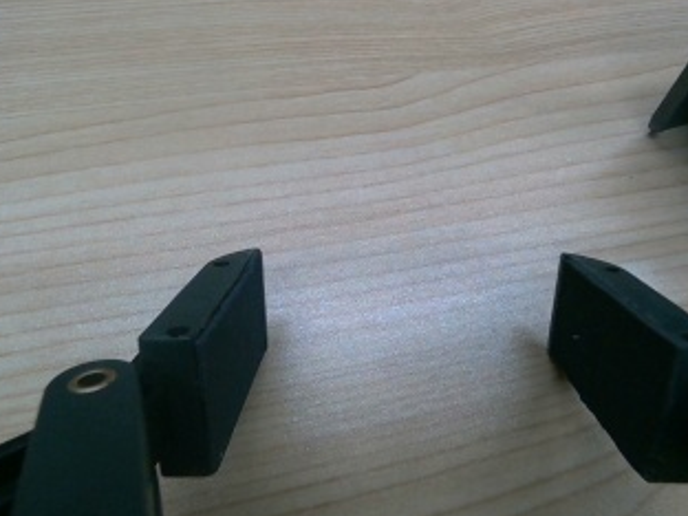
**Question:** If I'm looking through this camera, how far away is the spot at pixel (188,51)? A rough figure will do.
**Answer:** Close to 0.16 meters.

**Question:** Is the spot at pixel (667,349) less than 0.03 meters out from the lens? Write 1 for yes and 0 for no.
**Answer:** 0

**Question:** Say which is more distant from the camera: the spot at pixel (289,395) or the spot at pixel (682,325).
**Answer:** The spot at pixel (289,395), it's more distant.

**Question:** If I'm looking through this camera, how far away is the spot at pixel (565,34)? A rough figure will do.
**Answer:** Roughly 0.16 meters.

**Question:** From the camera, how far is the spot at pixel (181,221)? A rough figure will do.
**Answer:** Approximately 0.13 meters.

